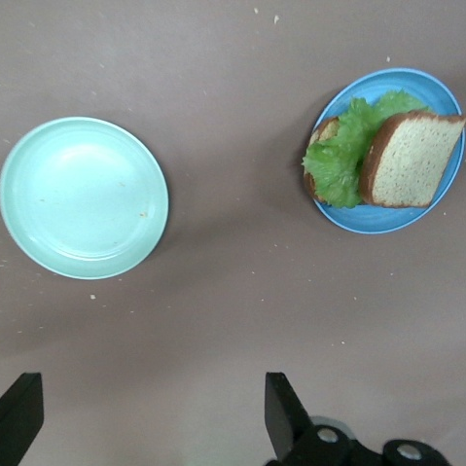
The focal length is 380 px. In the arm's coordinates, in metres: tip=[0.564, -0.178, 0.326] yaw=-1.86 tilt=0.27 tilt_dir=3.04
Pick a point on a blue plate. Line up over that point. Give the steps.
Blue plate: at (84, 189)
Going straight down, the gripper lands at: (156, 197)
Offset right in the picture ≈ -0.088 m
Offset up in the picture ≈ 0.012 m
Picture right, in the arm's axes = (cos(yaw), sin(yaw)) = (cos(-1.86), sin(-1.86)) = (-0.285, -0.958)
Picture up, in the arm's axes = (-sin(yaw), cos(yaw)) = (0.958, -0.285)
Move = offset right × picture right + offset up × picture up = -0.088 × (-0.285, -0.958) + 0.012 × (0.958, -0.285) = (0.037, 0.081) m
New position = tip + move = (0.564, -0.178) + (0.037, 0.081) = (0.601, -0.097) m
Length of the move = √(0.037² + 0.081²) = 0.089 m
Already lined up (within 0.02 m)? 0.089 ≥ 0.02, so no
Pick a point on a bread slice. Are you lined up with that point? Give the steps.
Bread slice: at (408, 156)
Going straight down, the gripper lands at: (156, 197)
Offset right in the picture ≈ 0.277 m
Offset up in the picture ≈ 0.051 m
Picture right, in the arm's axes = (cos(yaw), sin(yaw)) = (cos(-1.86), sin(-1.86)) = (-0.285, -0.958)
Picture up, in the arm's axes = (-sin(yaw), cos(yaw)) = (0.958, -0.285)
Move = offset right × picture right + offset up × picture up = 0.277 × (-0.285, -0.958) + 0.051 × (0.958, -0.285) = (-0.030, -0.280) m
New position = tip + move = (0.564, -0.178) + (-0.030, -0.280) = (0.534, -0.458) m
Length of the move = √((-0.030)² + (-0.280)²) = 0.282 m
Lined up (within 0.02 m)? 0.282 ≥ 0.02, so no
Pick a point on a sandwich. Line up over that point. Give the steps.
Sandwich: at (380, 155)
Going straight down, the gripper lands at: (156, 197)
Offset right in the picture ≈ 0.237 m
Offset up in the picture ≈ 0.056 m
Picture right, in the arm's axes = (cos(yaw), sin(yaw)) = (cos(-1.86), sin(-1.86)) = (-0.285, -0.958)
Picture up, in the arm's axes = (-sin(yaw), cos(yaw)) = (0.958, -0.285)
Move = offset right × picture right + offset up × picture up = 0.237 × (-0.285, -0.958) + 0.056 × (0.958, -0.285) = (-0.014, -0.243) m
New position = tip + move = (0.564, -0.178) + (-0.014, -0.243) = (0.550, -0.421) m
Length of the move = √((-0.014)² + (-0.243)²) = 0.243 m
Already lined up (within 0.02 m)? 0.243 ≥ 0.02, so no
